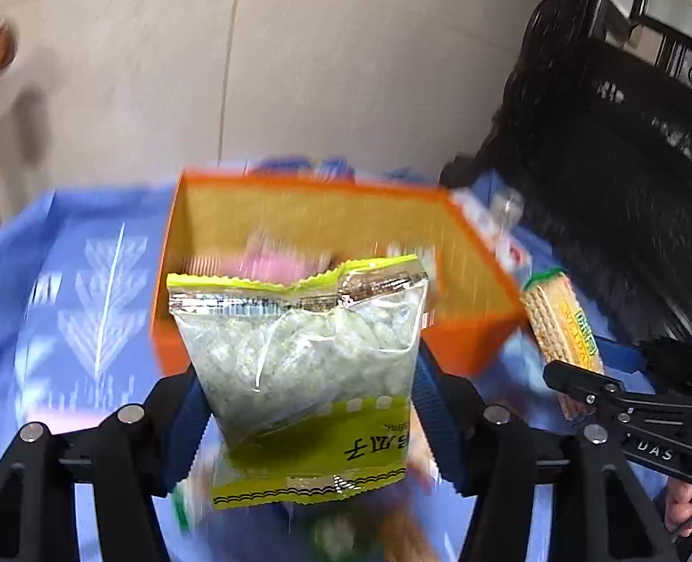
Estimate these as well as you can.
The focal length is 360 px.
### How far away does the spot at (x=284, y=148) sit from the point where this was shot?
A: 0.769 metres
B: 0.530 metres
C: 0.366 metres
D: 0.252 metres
B

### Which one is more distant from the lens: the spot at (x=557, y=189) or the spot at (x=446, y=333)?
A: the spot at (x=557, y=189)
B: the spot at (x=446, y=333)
A

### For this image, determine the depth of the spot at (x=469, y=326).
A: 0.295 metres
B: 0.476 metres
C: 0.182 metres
A

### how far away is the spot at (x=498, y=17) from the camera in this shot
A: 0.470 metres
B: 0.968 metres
A

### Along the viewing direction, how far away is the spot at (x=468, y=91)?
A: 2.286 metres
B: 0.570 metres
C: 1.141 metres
B

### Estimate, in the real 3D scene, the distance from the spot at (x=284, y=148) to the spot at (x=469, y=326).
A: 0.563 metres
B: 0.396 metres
B

